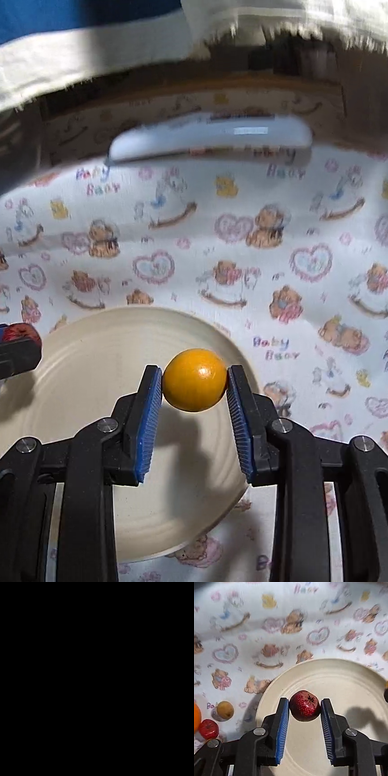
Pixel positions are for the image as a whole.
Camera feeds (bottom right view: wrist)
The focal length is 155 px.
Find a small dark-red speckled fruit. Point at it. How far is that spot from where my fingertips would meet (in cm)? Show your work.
Where the fingertips would meet: pixel (302, 702), depth ≈ 13.1 cm
Small dark-red speckled fruit: pixel (305, 705), depth ≈ 11.1 cm
Ahead = object depth − fingertip depth = 11.1 − 13.1 = -2.0 cm
Right of the fingertips ≈ 0.2 cm
Down from the fingertips ≈ -0.3 cm
Straight-line distance = √(ahead² + right² + down²) = √((-2.0)² + 0.2² + (-0.3)²) = 2.0 cm
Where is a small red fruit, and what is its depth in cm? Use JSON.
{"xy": [209, 729], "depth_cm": 14.7}
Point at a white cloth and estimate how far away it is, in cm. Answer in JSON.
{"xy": [253, 625], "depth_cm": 17.0}
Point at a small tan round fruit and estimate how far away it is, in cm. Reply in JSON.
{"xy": [225, 710], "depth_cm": 16.9}
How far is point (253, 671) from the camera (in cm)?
21.7
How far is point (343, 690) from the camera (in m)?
0.212
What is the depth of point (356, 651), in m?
0.266
